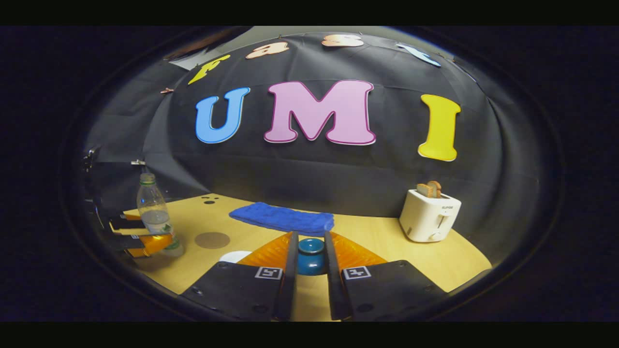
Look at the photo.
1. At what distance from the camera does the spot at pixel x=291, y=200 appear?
0.602m
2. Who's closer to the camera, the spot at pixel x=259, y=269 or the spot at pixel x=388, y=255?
the spot at pixel x=259, y=269
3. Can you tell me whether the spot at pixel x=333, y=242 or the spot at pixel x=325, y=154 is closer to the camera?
the spot at pixel x=333, y=242
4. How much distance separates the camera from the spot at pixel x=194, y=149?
0.653m
